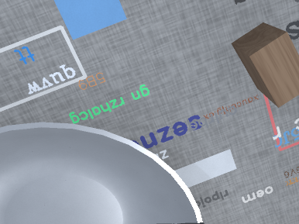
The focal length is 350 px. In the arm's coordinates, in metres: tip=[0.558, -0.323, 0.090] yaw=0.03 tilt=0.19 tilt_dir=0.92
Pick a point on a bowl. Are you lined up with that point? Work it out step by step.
Bowl: pixel (53, 187)
Where the gripper would land: (150, 104)
Offset right in the image ~ -0.068 m
Offset up in the image ~ -0.053 m
Image right, in the arm's axes = (cos(yaw), sin(yaw)) = (cos(0.03), sin(0.03)) = (1.000, 0.030)
Image up, in the arm's axes = (-sin(yaw), cos(yaw)) = (-0.030, 1.000)
Move = offset right * image right + offset up * image up = -0.068 * (1.000, 0.030) + (-0.053) * (-0.030, 1.000) = (-0.066, -0.055) m
Target = tip + move = (0.558, -0.323) + (-0.066, -0.055) = (0.492, -0.378) m
Length of the move = sqrt((-0.066)**2 + (-0.055)**2) = 0.086 m
Lined up (within 0.02 m)? 0.086 >= 0.02, so no
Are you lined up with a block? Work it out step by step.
Block: pixel (272, 63)
Where the gripper would land: (150, 104)
Offset right in the image ~ 0.067 m
Offset up in the image ~ 0.032 m
Image right, in the arm's axes = (cos(yaw), sin(yaw)) = (cos(0.03), sin(0.03)) = (1.000, 0.030)
Image up, in the arm's axes = (-sin(yaw), cos(yaw)) = (-0.030, 1.000)
Move = offset right * image right + offset up * image up = 0.067 * (1.000, 0.030) + 0.032 * (-0.030, 1.000) = (0.066, 0.034) m
Target = tip + move = (0.558, -0.323) + (0.066, 0.034) = (0.624, -0.289) m
Length of the move = sqrt(0.066**2 + 0.034**2) = 0.074 m
Lined up (within 0.02 m)? 0.074 >= 0.02, so no
